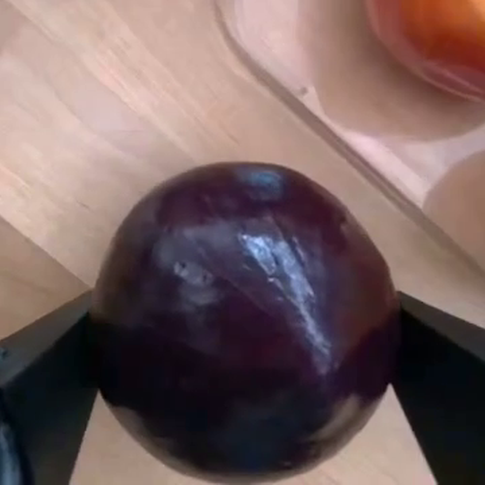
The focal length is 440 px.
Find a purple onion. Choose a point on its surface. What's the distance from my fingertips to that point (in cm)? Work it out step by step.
Where the fingertips would meet: at (248, 318), depth ≈ 10.9 cm
Purple onion: at (244, 317), depth ≈ 7.5 cm
Ahead = object depth − fingertip depth = 7.5 − 10.9 = -3.4 cm
Right of the fingertips ≈ -0.4 cm
Down from the fingertips ≈ -0.6 cm
Distance = √(ahead² + right² + down²) = √((-3.4)² + (-0.4)² + (-0.6)²) = 3.5 cm
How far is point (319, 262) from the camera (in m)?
0.077
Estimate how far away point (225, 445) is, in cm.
7.7
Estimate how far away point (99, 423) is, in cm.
12.9
